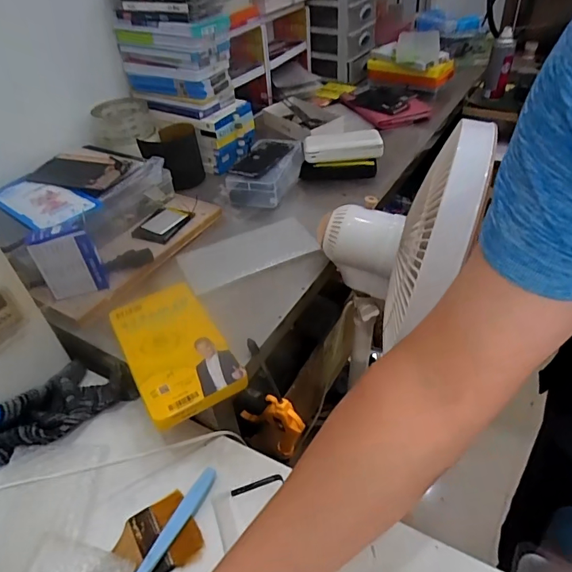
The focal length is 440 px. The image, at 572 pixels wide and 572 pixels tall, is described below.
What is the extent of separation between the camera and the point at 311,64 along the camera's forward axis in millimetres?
1142

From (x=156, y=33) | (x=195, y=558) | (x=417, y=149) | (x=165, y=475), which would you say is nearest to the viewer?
(x=195, y=558)

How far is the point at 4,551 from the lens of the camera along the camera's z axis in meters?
0.406

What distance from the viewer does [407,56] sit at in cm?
101.9

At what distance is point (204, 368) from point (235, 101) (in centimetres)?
59.2

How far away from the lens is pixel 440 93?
1.055 metres

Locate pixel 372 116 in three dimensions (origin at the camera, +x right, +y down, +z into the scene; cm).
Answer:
(18.9, -37.0, 97.1)

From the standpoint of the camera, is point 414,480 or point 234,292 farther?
point 234,292

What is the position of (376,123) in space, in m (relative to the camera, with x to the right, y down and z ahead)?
(0.195, -0.349, 0.951)

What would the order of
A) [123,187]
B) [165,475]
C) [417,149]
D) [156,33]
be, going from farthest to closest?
1. [417,149]
2. [156,33]
3. [123,187]
4. [165,475]

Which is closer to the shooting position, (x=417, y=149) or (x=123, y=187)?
(x=123, y=187)

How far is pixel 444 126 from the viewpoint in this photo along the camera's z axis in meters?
0.955

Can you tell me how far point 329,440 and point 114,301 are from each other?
395 millimetres

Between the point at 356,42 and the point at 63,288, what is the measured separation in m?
0.931

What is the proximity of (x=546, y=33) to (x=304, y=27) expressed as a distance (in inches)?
27.04

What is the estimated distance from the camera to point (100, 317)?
58.5 centimetres

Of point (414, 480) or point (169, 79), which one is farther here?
point (169, 79)

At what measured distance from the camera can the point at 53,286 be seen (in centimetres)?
56.9

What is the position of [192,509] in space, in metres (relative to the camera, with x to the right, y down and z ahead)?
(-0.090, 0.216, 0.423)

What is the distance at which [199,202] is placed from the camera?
2.447 ft

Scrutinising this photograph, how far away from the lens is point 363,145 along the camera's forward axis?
777mm

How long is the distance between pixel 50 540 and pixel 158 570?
10.3 cm

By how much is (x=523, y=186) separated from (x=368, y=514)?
23.4cm
